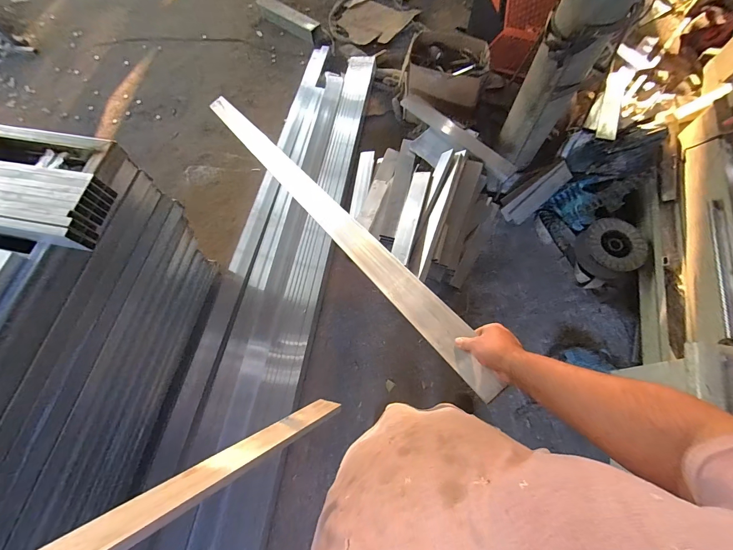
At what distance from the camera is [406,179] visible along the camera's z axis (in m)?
1.48

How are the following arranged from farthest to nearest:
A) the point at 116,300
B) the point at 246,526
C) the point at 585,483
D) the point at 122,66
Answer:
the point at 122,66, the point at 246,526, the point at 116,300, the point at 585,483

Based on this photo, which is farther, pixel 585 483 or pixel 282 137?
pixel 282 137

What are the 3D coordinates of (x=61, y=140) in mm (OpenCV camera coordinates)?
(-871, -384, 932)

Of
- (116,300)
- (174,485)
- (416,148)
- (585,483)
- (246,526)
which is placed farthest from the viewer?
(416,148)

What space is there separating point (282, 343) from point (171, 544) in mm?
790

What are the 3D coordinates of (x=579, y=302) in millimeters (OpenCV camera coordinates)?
(945, 122, 1449)

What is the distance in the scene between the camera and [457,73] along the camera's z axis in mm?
1523

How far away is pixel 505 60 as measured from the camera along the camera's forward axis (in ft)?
5.48

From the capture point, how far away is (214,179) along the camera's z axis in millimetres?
1691

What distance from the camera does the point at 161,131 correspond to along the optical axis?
181.2 centimetres

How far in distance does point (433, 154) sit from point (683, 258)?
106.8cm

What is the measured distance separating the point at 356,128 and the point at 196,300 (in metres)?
1.20

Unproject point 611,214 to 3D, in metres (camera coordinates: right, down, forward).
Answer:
(1.034, -0.254, 1.378)

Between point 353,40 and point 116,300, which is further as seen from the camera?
point 353,40

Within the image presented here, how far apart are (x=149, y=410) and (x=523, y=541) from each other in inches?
54.99

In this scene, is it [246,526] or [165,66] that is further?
[165,66]

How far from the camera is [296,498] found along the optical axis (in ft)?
4.13

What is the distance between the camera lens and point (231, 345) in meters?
1.45

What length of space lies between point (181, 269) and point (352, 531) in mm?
1194

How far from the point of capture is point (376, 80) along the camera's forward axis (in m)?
1.91

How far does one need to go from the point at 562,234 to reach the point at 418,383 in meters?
0.94

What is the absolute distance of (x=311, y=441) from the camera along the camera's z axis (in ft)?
4.33
